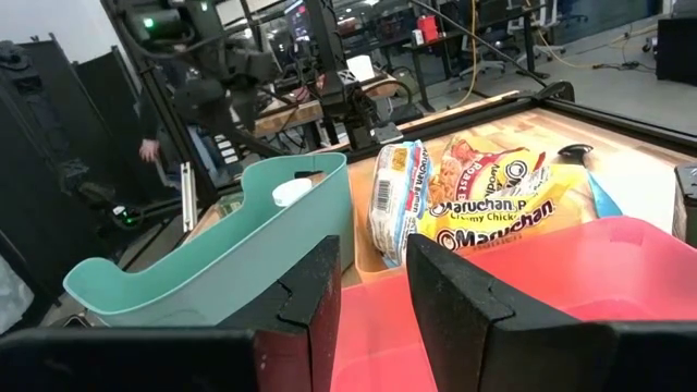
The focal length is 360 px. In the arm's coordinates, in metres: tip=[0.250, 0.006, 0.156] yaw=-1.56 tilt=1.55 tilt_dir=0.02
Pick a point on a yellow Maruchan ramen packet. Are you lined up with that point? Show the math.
Yellow Maruchan ramen packet: at (526, 210)
Where the gripper would land, going straight down: below the image
Gap right in the image ≈ 0.099 m
Gap up in the image ≈ 0.145 m
Image right, in the arm's axes = (cos(yaw), sin(yaw)) = (cos(-1.56), sin(-1.56)) = (0.011, -1.000)
Image up, in the arm's axes = (-sin(yaw), cos(yaw)) = (1.000, 0.011)
Move = gap right · image right + gap up · image up = 0.099 · (0.011, -1.000) + 0.145 · (1.000, 0.011) = (0.146, -0.097) m
Target = tip + move = (0.250, 0.006) + (0.146, -0.097) = (0.396, -0.091) m
Length of the move = √(0.146² + (-0.097)²) = 0.175 m
Lined up (within 0.02 m)? 0.175 ≥ 0.02, so no
